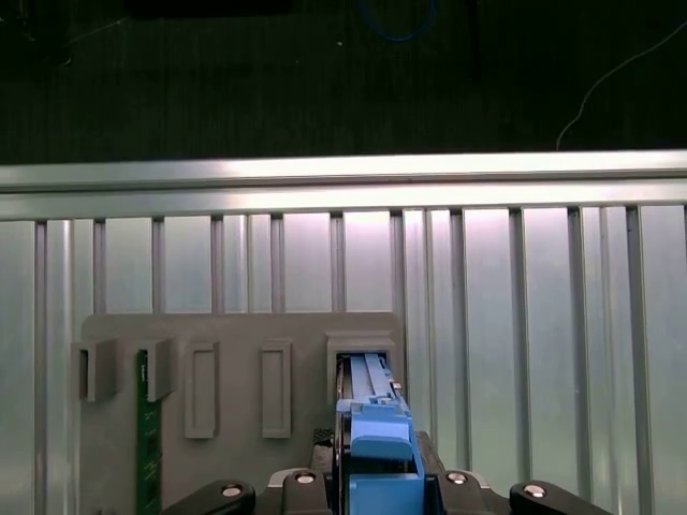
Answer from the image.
Give me the depth of the surface at (350, 370). I need it in meters. Roughly is fine. 0.21 m
need distance the surface at (350, 370) to the surface at (23, 103)
I need it in meters. Roughly is fine. 1.27 m
Next: the surface at (632, 123) or the surface at (232, 170), which is closer to the camera? the surface at (232, 170)
Would you say the surface at (669, 146) sits under 0.55 m away from the camera? no
Verify: the surface at (496, 299) has smaller depth from the camera than the surface at (96, 41). yes
For this image, determine the depth of the surface at (23, 103). I need it in meters. Roughly is fine. 1.07 m
Kindly provide the distance between the surface at (96, 41) and the surface at (232, 170). I need it in meters. Roughly is fine. 1.08 m
Measure the surface at (496, 299) to the surface at (669, 146), straight line. I need it in meters. Roughly is fine. 1.12 m
